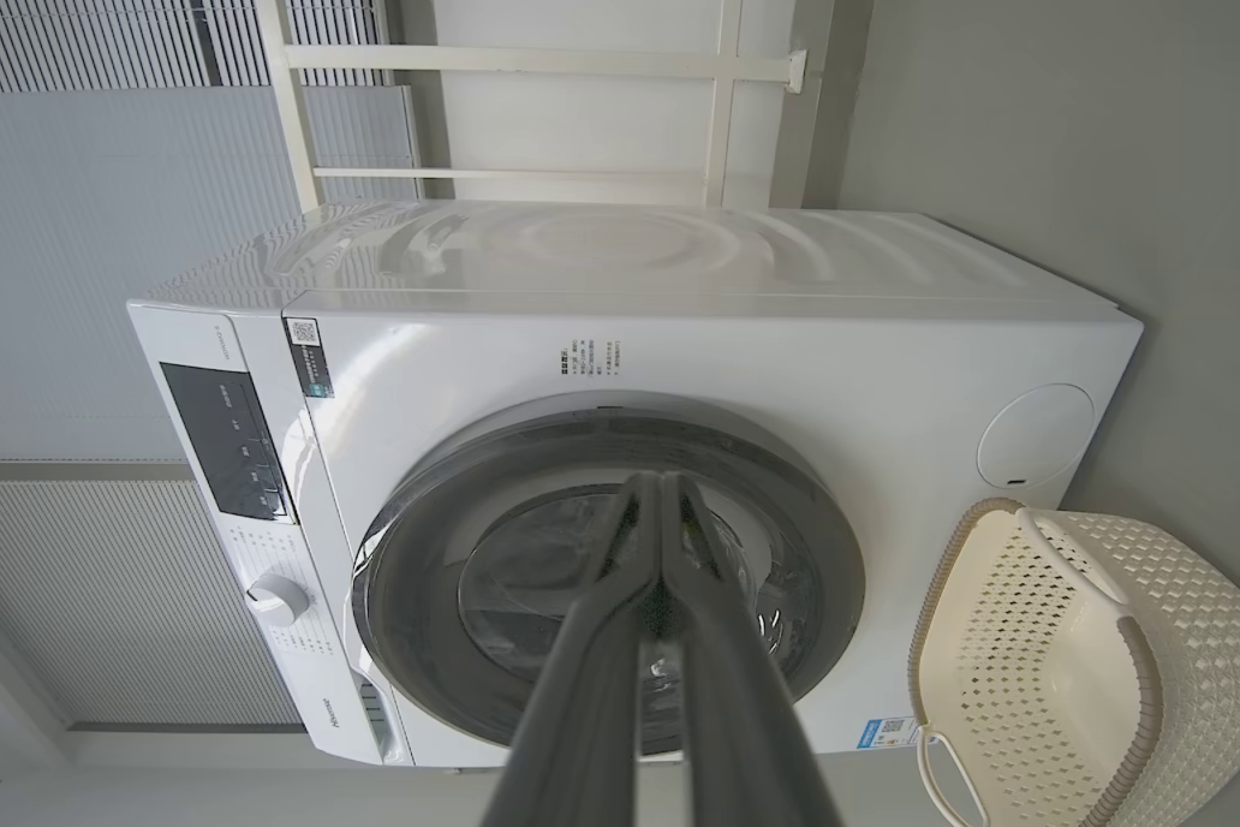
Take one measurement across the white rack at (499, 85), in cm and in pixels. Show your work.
Actual span ~ 85.1 cm
Edges: (273, 85), (802, 85)
Apparent span = 802 - 273 = 529 px
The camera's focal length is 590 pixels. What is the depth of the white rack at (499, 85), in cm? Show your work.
Depth = focal length * actual span / apparent span = 590 * 85.1 / 529 = 94.9 cm
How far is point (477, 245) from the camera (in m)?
0.554
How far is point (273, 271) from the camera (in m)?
0.471
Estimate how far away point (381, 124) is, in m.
1.028
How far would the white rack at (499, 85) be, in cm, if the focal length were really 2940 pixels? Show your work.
Depth = focal length * actual span / apparent span = 2940 * 85.1 / 529 = 473.0 cm
